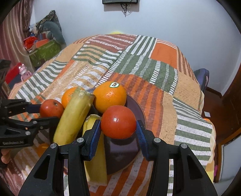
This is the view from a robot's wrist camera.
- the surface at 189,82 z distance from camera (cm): 25
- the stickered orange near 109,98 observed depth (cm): 15
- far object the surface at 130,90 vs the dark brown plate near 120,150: surface at 130,90
